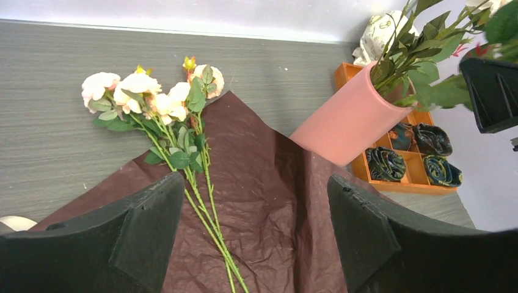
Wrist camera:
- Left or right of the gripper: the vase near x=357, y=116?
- Right
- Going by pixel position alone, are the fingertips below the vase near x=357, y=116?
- Yes
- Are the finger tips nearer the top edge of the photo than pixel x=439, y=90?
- No
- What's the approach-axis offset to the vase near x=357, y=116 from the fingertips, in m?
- Roughly 0.195m
